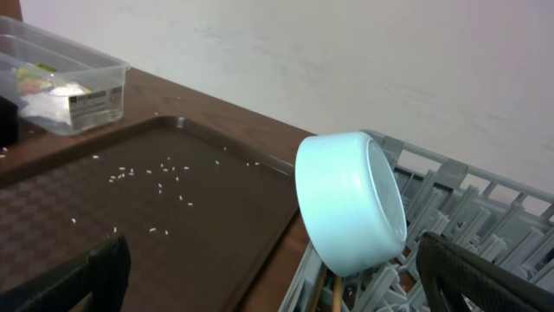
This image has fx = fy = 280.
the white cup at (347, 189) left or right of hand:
right
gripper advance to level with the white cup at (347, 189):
3.5 inches
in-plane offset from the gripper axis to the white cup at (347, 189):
1.9 inches to the right, 1.1 inches down
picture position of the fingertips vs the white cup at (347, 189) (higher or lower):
lower
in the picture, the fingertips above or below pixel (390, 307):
above
